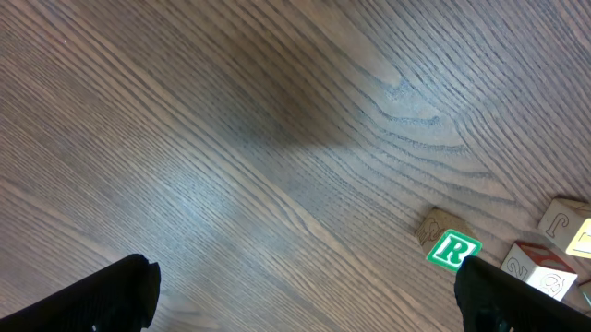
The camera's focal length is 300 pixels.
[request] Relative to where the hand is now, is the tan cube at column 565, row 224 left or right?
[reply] right
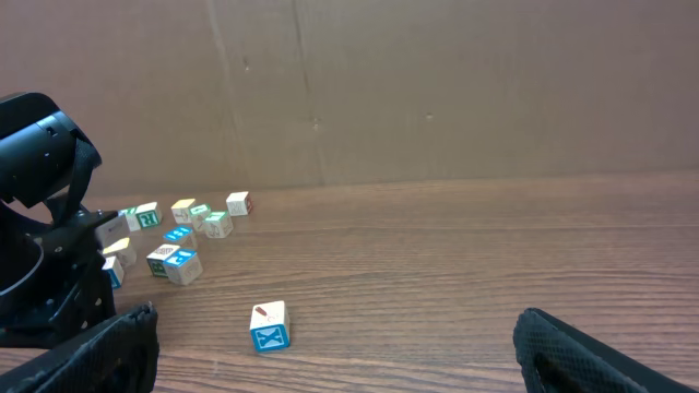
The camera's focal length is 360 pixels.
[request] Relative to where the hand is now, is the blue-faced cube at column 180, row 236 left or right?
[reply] left
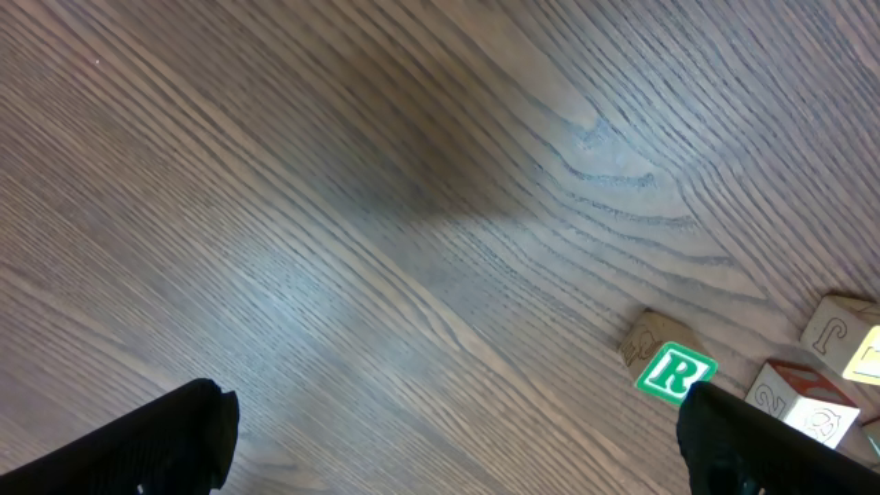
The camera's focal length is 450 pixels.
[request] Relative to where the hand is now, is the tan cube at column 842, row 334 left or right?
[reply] right
